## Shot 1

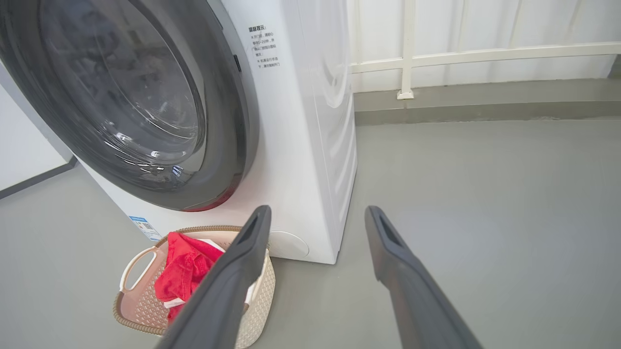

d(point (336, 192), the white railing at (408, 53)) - 667 mm
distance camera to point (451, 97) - 903 mm
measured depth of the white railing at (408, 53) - 852 mm
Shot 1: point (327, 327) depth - 426 mm
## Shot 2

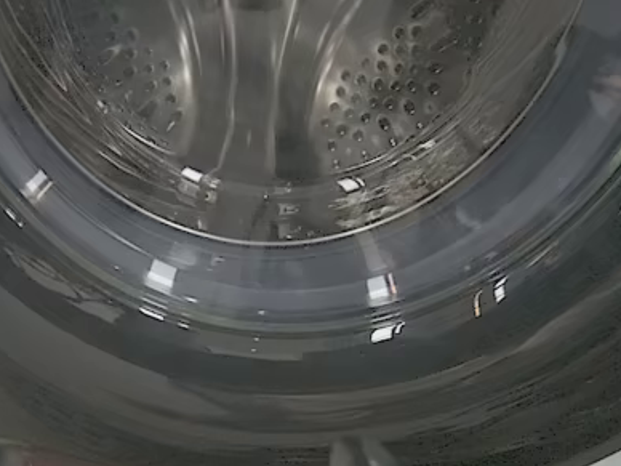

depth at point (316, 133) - 329 mm
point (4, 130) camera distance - 310 mm
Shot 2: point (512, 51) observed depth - 316 mm
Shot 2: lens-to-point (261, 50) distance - 311 mm
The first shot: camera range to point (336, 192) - 490 mm
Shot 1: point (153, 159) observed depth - 449 mm
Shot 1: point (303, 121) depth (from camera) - 313 mm
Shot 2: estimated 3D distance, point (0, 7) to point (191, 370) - 164 mm
